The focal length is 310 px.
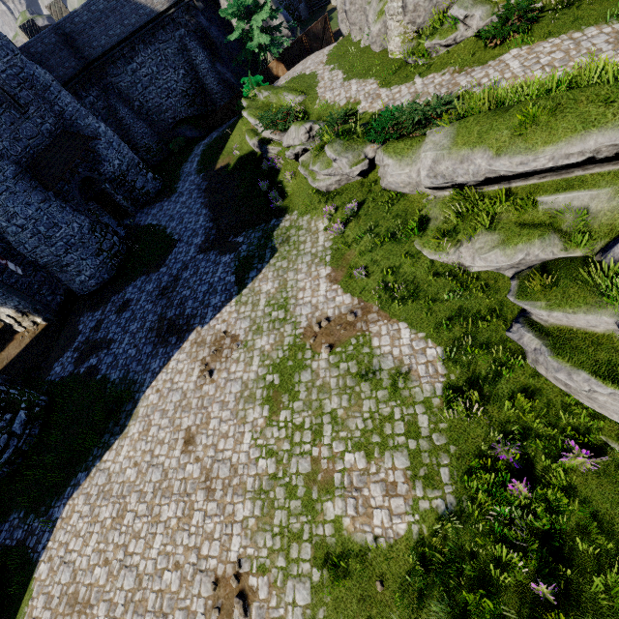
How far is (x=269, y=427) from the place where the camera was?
1010 centimetres

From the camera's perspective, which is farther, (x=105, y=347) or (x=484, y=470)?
(x=105, y=347)

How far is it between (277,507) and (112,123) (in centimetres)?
3240

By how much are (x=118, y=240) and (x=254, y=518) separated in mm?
20727

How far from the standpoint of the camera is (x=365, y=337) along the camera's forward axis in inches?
415

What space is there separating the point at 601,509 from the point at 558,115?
888 centimetres

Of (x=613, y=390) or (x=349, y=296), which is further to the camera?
(x=349, y=296)

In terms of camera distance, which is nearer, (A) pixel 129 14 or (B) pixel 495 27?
(B) pixel 495 27

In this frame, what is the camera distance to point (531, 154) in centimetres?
794

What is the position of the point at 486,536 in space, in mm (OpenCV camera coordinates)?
(3763, 4809, 6562)

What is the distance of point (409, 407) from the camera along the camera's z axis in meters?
8.79

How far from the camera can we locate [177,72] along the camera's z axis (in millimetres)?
27609

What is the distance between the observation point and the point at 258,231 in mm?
16109

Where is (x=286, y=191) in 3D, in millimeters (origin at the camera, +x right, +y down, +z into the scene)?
(-1299, -6771, 17688)

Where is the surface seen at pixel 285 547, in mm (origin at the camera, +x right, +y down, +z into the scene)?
(-619, 6229, 8086)

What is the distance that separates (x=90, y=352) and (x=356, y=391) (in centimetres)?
1525

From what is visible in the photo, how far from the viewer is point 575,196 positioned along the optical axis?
8.14 meters

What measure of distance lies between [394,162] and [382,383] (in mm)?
8387

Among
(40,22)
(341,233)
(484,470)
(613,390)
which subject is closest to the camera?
(613,390)

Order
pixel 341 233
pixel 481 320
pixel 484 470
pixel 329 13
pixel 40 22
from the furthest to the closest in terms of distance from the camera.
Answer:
pixel 40 22
pixel 329 13
pixel 341 233
pixel 481 320
pixel 484 470

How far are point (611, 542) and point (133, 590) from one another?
15018 millimetres

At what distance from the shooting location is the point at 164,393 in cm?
1268

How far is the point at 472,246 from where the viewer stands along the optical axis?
9977mm
